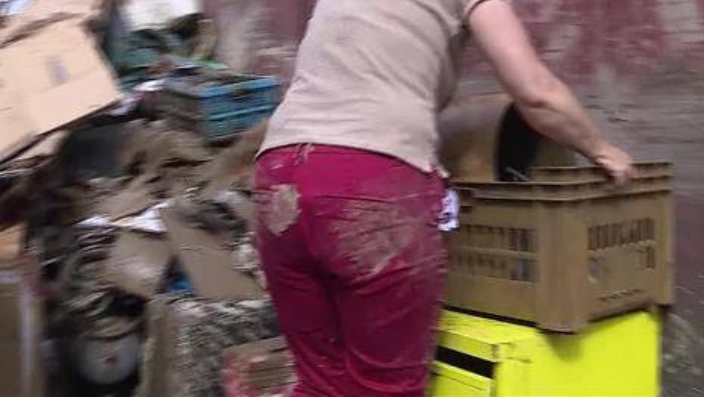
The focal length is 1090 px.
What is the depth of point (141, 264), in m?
3.896
